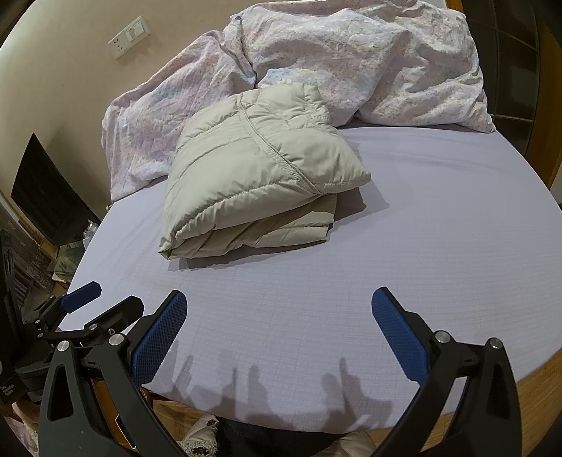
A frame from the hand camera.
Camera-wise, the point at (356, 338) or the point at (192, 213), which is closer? The point at (356, 338).
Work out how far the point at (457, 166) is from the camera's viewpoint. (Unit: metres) Roughly 0.298m.
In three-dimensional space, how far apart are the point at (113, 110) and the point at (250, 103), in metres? Roughly 0.537m.
